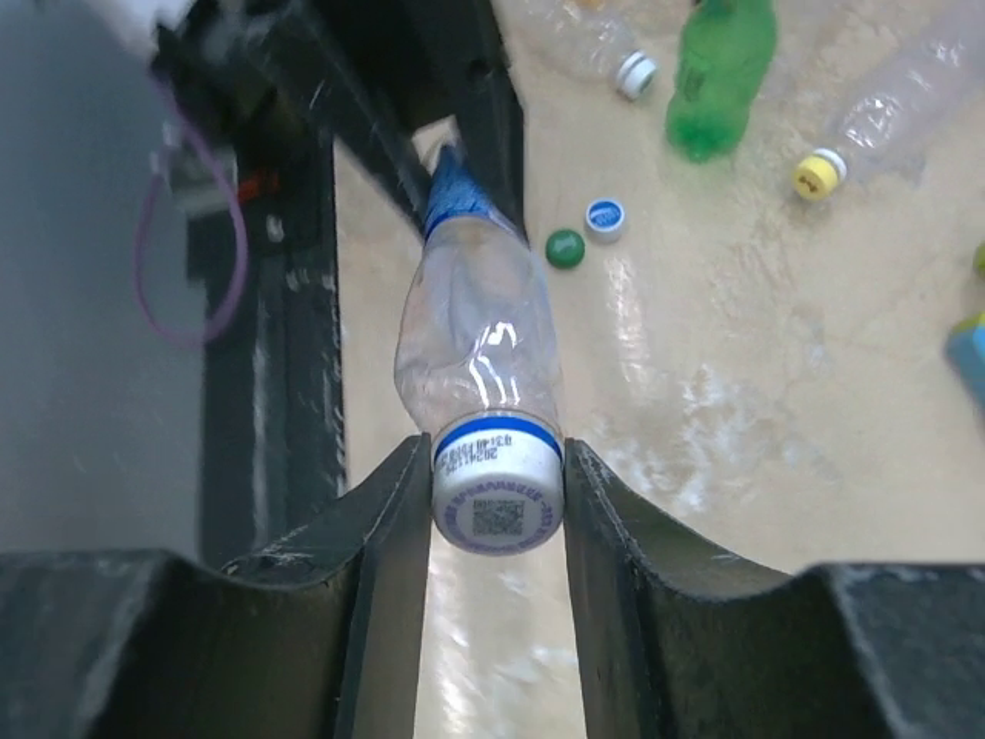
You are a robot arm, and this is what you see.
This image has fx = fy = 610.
Input: Edge to edge, how wide is the bottle at (477,368) (cm)? No need to be exact.
Output: about 5 centimetres
Input: How far should the jaws open to grab the green cap at (565,245) (cm)? No need to be exact.
Output: about 3 centimetres
Input: Figure out whether the white cap at (497,504) or the yellow cap at (816,176) is nearer the camera.
Output: the white cap
